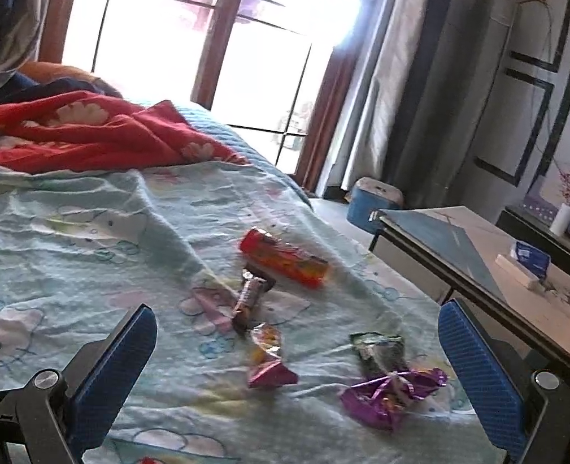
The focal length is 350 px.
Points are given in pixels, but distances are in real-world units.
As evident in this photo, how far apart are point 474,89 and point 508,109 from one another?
374mm

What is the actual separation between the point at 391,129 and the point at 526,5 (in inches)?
63.59

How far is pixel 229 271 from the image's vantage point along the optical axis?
34.8 centimetres

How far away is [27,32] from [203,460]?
1295 millimetres

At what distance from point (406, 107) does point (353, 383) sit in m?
2.084

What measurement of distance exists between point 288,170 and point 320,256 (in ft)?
6.266

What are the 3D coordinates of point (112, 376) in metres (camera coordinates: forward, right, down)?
(0.076, -0.044, 0.037)

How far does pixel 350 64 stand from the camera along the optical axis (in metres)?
1.938

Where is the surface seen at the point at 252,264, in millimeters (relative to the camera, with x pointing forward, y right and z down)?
(369, -35, 35)

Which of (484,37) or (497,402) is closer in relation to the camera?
(497,402)

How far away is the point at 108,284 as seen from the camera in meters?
0.272

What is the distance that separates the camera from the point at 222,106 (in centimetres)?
179.4

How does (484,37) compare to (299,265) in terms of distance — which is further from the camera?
(484,37)

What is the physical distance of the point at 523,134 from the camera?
197.9 centimetres

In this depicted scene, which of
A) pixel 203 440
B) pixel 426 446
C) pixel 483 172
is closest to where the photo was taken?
pixel 203 440

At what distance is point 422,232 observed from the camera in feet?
3.313

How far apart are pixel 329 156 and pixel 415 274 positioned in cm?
138.8

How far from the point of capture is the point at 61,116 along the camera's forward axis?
1.625 ft

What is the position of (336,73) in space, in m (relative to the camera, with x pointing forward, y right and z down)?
(1.963, 0.313, -0.965)

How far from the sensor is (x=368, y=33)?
5.985 feet

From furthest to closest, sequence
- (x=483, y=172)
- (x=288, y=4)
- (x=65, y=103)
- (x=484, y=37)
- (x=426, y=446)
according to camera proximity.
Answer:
(x=483, y=172)
(x=484, y=37)
(x=288, y=4)
(x=65, y=103)
(x=426, y=446)

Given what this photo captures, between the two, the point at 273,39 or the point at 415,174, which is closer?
the point at 273,39

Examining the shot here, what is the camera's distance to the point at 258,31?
164.1cm
